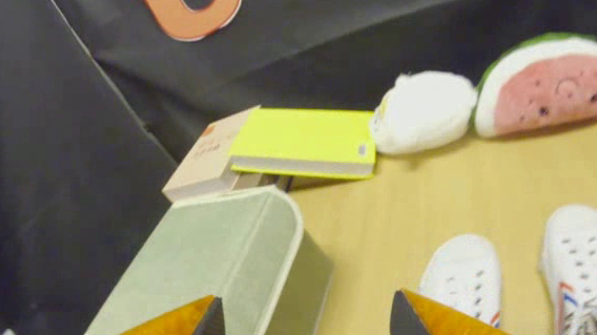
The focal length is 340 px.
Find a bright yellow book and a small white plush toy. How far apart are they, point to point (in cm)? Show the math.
Bright yellow book: pixel (295, 143), depth ≈ 56.4 cm
Small white plush toy: pixel (421, 117), depth ≈ 48.6 cm
Offset across the image ≈ 19.6 cm
Depth offset = 56.4 - 48.6 = 7.8 cm
Straight-line distance = sqrt(offset across the image^2 + depth offset^2) = sqrt(19.6^2 + 7.8^2) = 21.1 cm
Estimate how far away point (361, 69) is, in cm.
69.5
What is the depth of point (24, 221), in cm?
67.2
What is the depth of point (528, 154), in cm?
41.2
